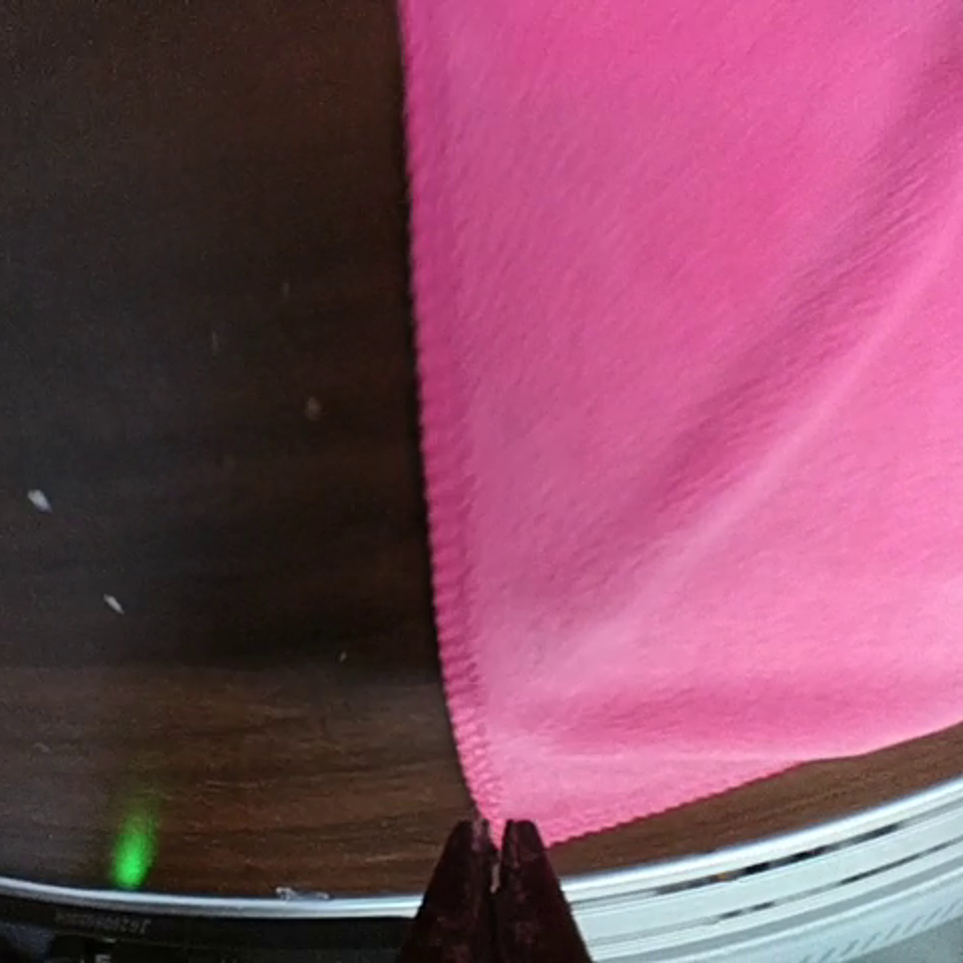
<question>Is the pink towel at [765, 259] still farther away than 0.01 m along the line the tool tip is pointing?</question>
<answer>yes</answer>
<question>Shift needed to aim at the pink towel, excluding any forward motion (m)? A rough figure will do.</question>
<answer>0.04 right, then 0.08 up</answer>
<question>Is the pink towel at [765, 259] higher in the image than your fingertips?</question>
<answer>yes</answer>
